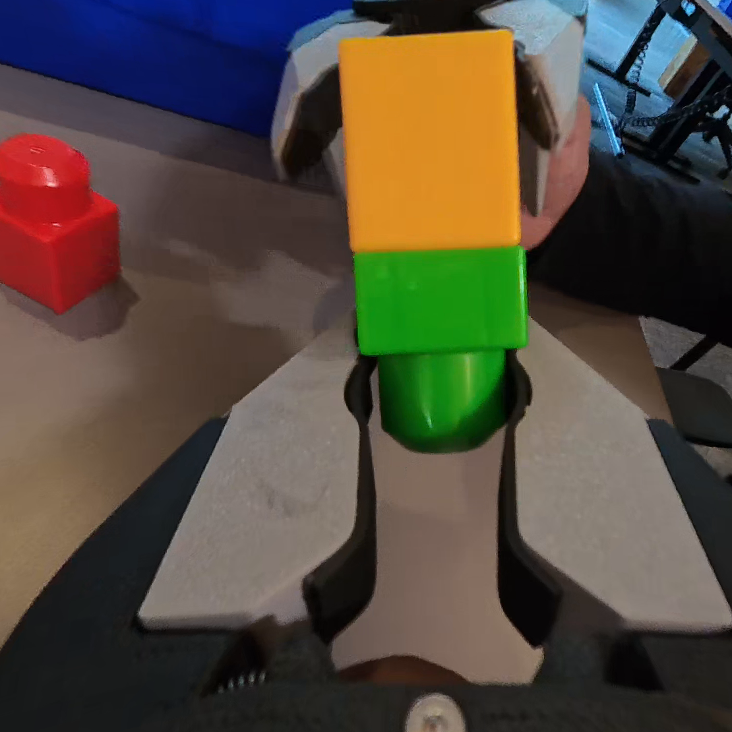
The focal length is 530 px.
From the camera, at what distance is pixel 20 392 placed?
20.4 centimetres

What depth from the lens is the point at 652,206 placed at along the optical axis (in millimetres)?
316

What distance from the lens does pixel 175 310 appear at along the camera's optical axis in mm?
244

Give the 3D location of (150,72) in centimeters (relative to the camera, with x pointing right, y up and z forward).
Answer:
(-11.3, 16.0, 30.9)

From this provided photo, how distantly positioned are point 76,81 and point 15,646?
0.333 m

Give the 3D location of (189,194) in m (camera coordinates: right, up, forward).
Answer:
(-0.087, 0.089, 0.293)

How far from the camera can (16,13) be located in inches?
11.28

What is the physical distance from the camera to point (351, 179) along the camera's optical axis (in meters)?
0.098

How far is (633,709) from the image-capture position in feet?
0.158

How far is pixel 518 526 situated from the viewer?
72mm

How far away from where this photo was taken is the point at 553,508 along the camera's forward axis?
7.4 centimetres

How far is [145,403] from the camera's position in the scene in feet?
0.702

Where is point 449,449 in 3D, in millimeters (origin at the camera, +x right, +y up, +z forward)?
(18, -17, 108)
